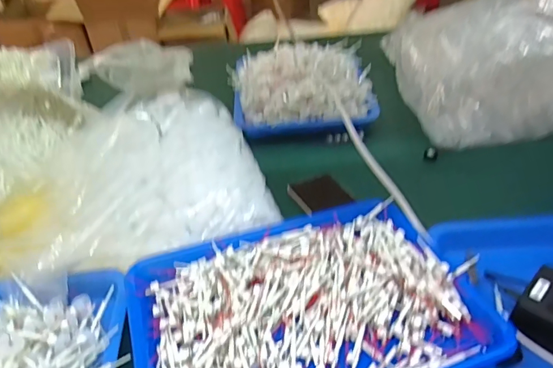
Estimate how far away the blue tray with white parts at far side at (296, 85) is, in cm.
86.9
